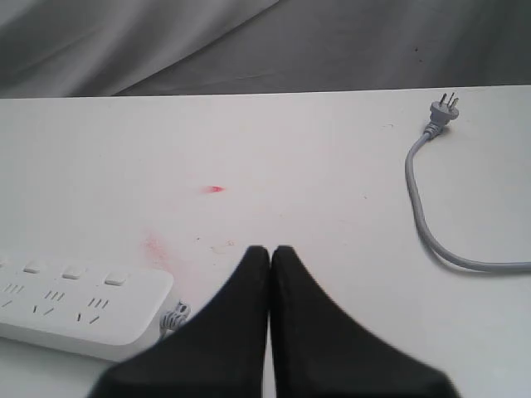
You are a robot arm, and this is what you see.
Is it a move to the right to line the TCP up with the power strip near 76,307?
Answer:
no
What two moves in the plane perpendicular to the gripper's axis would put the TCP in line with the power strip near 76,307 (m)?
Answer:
0.143 left / 0.126 down
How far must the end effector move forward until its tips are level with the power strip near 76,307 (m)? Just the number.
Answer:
0.162
